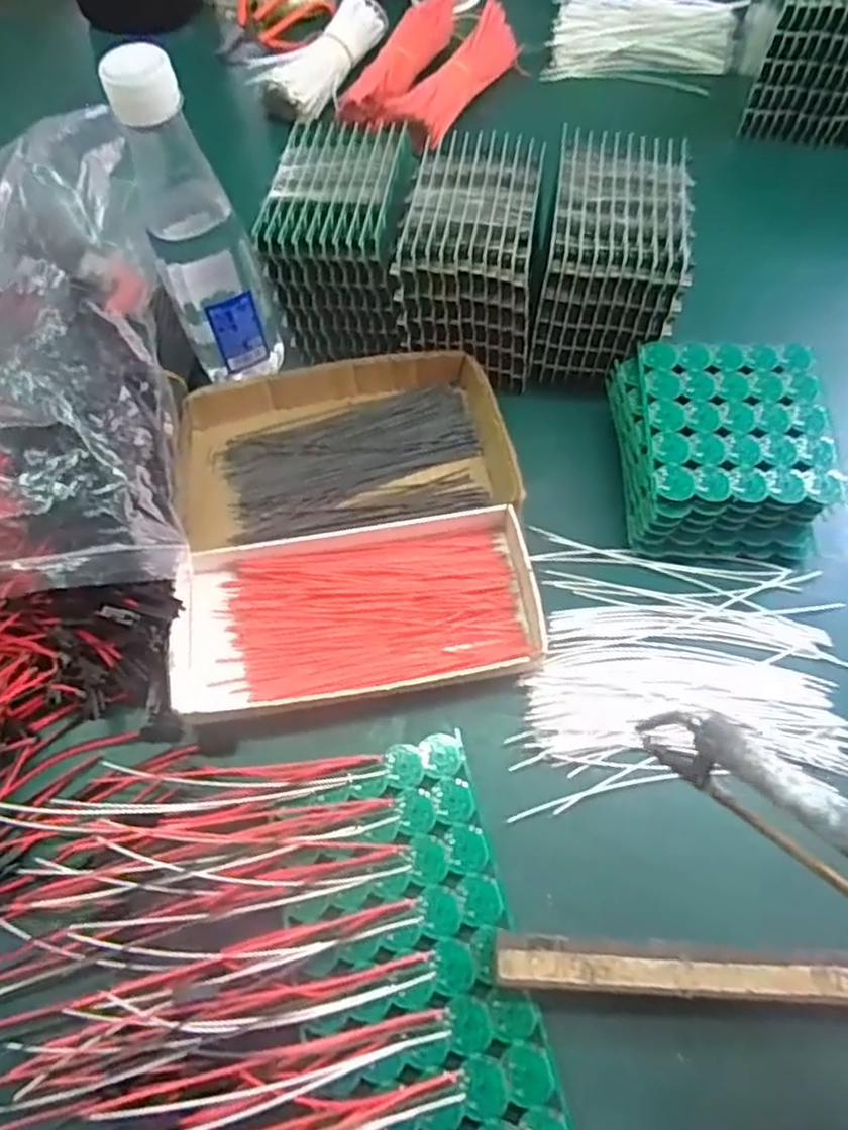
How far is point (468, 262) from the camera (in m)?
0.41
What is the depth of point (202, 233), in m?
0.38
